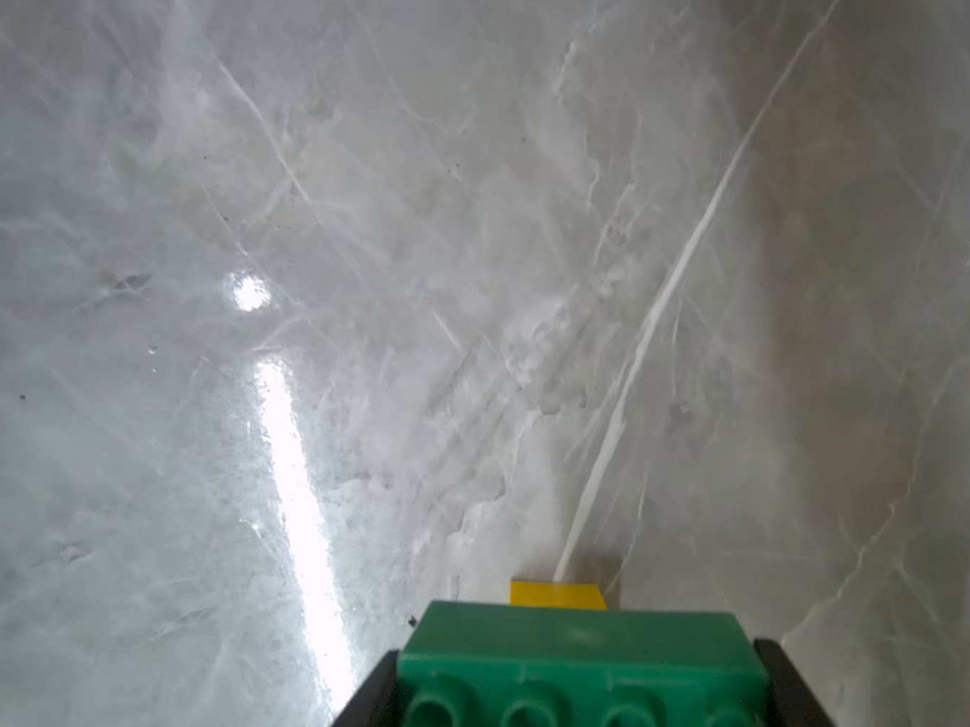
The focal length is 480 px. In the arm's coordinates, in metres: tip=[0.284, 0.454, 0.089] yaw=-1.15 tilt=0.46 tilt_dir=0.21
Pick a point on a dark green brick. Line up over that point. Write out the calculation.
Dark green brick: at (578, 693)
Going straight down, the gripper lands at: (552, 680)
Offset right in the picture ≈ 0.001 m
Offset up in the picture ≈ 0.012 m, ignoring height (the point only appears below the landing spot because of the viewpoint)
Picture right, in the arm's axes = (cos(yaw), sin(yaw)) = (cos(-1.15), sin(-1.15)) = (0.408, -0.913)
Picture up, in the arm's axes = (-sin(yaw), cos(yaw)) = (0.913, 0.408)
Move = offset right × picture right + offset up × picture up = 0.001 × (0.408, -0.913) + 0.012 × (0.913, 0.408) = (0.011, 0.004) m
New position = tip + move = (0.284, 0.454) + (0.011, 0.004) = (0.295, 0.458) m
Distance to move = √(0.011² + 0.004²) = 0.012 m
Lined up before the move (within 0.02 m)? 0.012 < 0.02, so yes
